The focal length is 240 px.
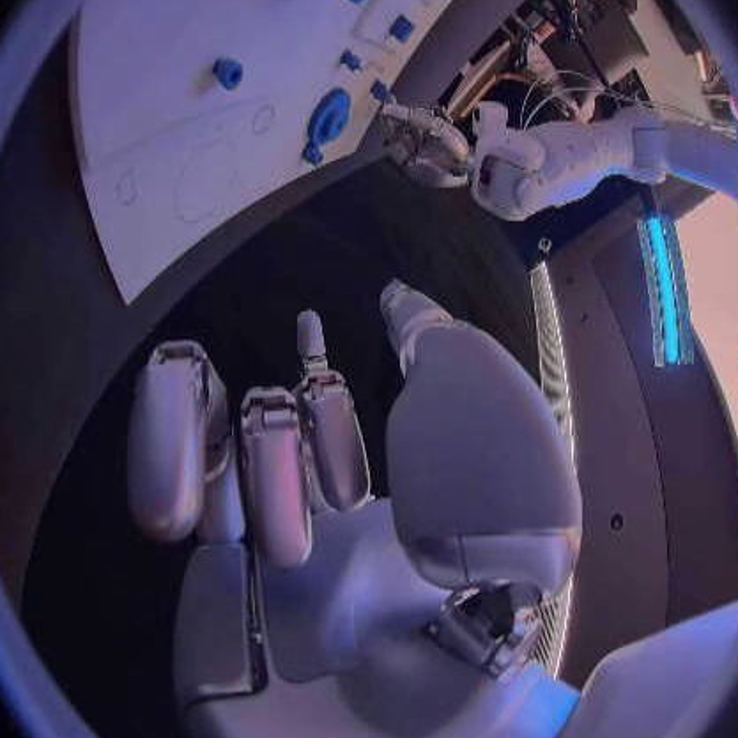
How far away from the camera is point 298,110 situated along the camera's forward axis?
0.17 m

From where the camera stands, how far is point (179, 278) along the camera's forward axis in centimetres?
19.1

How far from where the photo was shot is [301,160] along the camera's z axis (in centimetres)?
23.7

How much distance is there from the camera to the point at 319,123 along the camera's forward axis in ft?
0.63

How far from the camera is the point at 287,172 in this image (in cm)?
23.2

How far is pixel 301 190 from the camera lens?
31.3cm

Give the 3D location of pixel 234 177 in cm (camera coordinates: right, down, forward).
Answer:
(-11.8, -13.3, 16.4)

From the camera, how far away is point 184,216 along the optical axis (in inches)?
5.56

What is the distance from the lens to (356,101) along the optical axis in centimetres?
22.4

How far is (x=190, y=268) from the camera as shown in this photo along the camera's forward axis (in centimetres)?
19.9

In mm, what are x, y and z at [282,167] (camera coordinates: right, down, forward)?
(-96, -177, 217)
